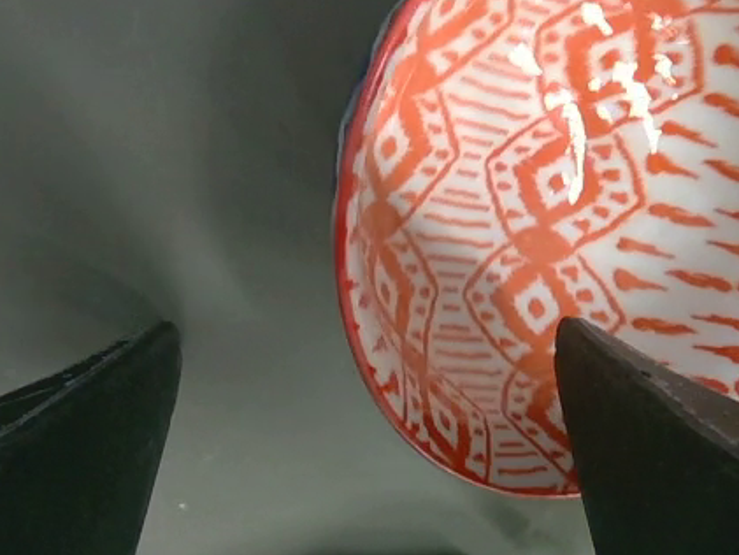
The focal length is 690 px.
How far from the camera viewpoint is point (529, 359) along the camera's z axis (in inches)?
6.21

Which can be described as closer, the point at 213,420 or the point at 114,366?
the point at 114,366

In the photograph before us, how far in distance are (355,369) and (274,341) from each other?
0.02 metres

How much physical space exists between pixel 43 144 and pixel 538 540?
0.603ft

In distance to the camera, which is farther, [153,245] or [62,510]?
[153,245]

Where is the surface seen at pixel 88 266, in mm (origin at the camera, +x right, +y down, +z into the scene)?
(-57, -2, 140)

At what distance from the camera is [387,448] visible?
186mm

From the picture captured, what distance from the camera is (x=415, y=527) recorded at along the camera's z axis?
20.0cm

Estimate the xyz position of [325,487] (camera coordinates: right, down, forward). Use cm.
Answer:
(-1.1, 5.5, 18.3)

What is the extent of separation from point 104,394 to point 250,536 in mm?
85

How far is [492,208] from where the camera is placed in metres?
0.16

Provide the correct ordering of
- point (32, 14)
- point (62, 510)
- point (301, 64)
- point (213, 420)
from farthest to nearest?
1. point (213, 420)
2. point (301, 64)
3. point (32, 14)
4. point (62, 510)

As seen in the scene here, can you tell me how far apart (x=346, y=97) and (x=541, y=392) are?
7.7 cm

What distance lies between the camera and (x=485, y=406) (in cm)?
14.0

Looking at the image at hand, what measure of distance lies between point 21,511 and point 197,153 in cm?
7.7

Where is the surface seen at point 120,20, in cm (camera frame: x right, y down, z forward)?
(-4.6, -4.8, 12.6)

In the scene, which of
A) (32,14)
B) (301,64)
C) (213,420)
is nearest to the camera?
(32,14)

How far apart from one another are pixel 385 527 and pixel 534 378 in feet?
0.23

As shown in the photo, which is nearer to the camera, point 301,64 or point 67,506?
point 67,506

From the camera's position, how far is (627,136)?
160 millimetres

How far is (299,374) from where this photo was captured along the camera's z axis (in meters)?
0.17

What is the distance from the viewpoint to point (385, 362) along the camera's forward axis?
11.9 centimetres

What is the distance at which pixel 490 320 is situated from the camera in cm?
15.9
